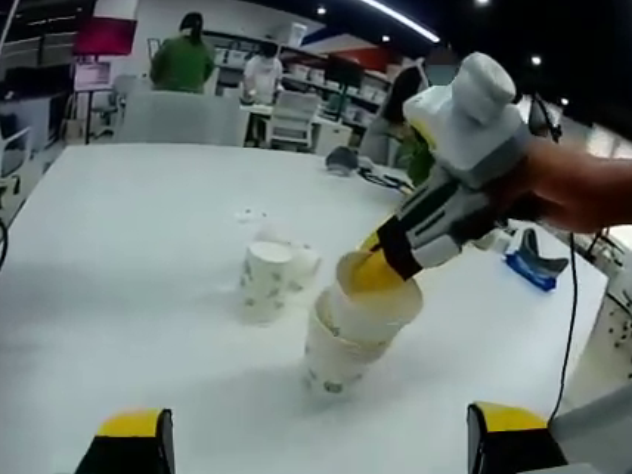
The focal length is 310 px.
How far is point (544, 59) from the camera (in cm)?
288.7
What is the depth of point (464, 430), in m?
0.290
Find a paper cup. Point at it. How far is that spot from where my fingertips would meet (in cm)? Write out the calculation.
Where the fingertips would meet: pixel (312, 386), depth ≈ 12.4 cm
Paper cup: pixel (269, 259), depth ≈ 33.1 cm
Ahead = object depth - fingertip depth = 33.1 - 12.4 = 20.7 cm
Right of the fingertips ≈ -4.9 cm
Down from the fingertips ≈ -5.8 cm
Straight-line distance = sqrt(ahead^2 + right^2 + down^2) = sqrt(20.7^2 + (-4.9)^2 + (-5.8)^2) = 22.0 cm
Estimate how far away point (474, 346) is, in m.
0.430
